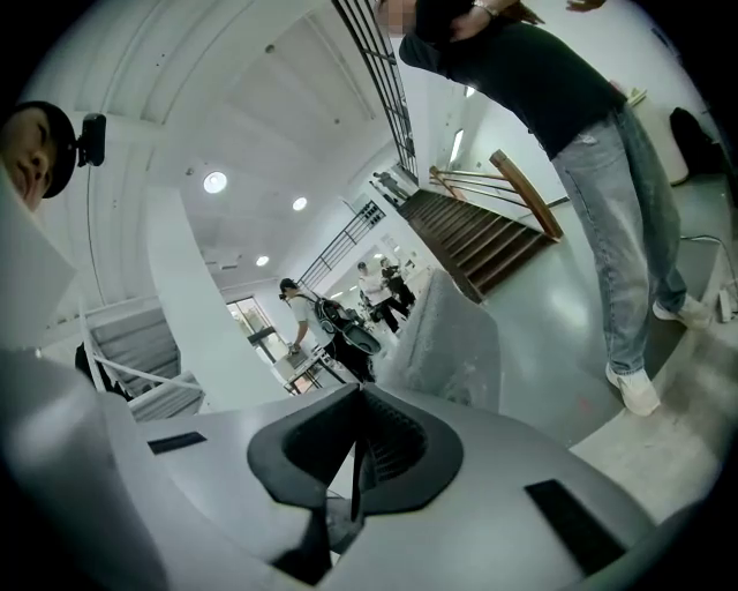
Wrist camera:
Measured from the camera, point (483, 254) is 2.20 m away.
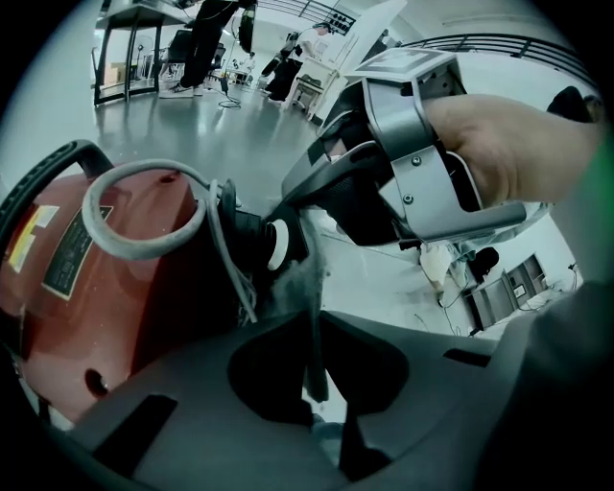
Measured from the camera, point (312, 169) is 0.11 m away.
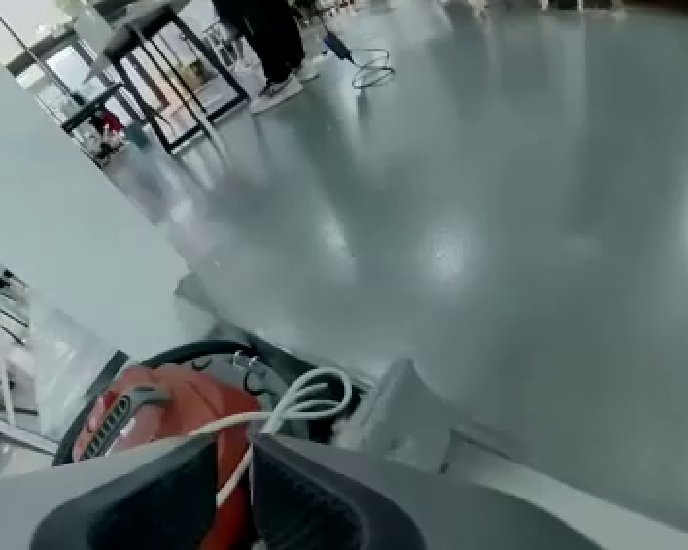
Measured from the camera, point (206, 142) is 1.37 m away.
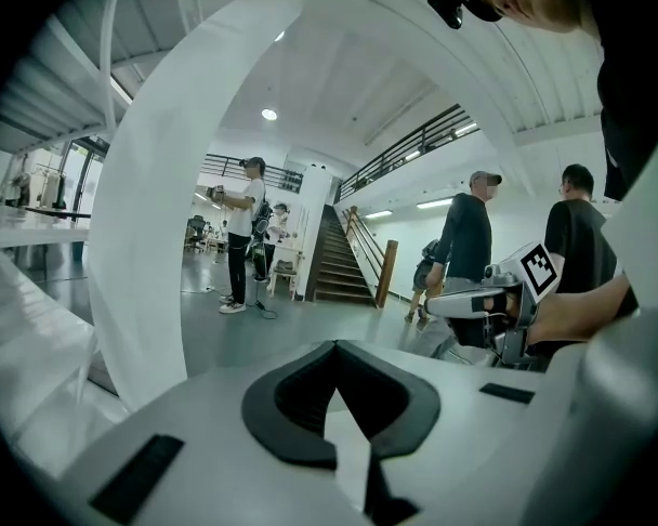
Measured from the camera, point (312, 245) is 2.37 m away.
